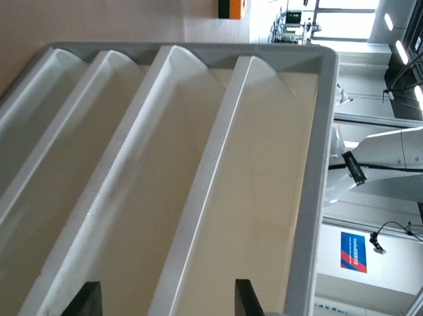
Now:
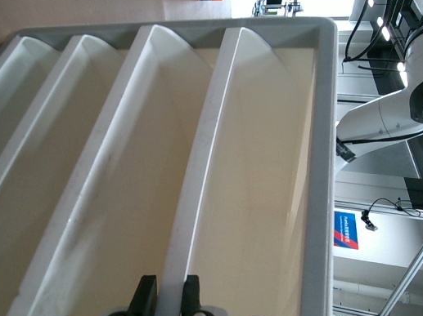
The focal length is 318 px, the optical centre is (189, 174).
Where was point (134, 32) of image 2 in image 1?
[155, 50]
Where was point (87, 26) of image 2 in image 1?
[114, 43]
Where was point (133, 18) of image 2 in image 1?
[155, 34]
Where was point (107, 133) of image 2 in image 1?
[126, 140]
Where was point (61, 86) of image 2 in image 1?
[87, 95]
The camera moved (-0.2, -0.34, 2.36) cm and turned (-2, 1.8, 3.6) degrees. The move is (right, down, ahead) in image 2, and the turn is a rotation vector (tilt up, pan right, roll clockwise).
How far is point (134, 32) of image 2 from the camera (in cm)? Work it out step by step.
Same point in image 1: (155, 50)
Lens distortion: small
With the camera's turn undone = (155, 50) rotated by (2, -1.8, -3.6) degrees = (136, 39)
Disparity in y = 39 - 32 = 7 px, too small to triangulate
Depth ≈ 25.7 cm
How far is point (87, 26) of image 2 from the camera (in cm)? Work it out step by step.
Same point in image 1: (114, 43)
Lens distortion: small
With the camera's turn undone = (114, 43) rotated by (2, -1.8, -3.6) degrees = (94, 34)
Disparity in y = 34 - 26 = 8 px, too small to triangulate
Depth ≈ 27.3 cm
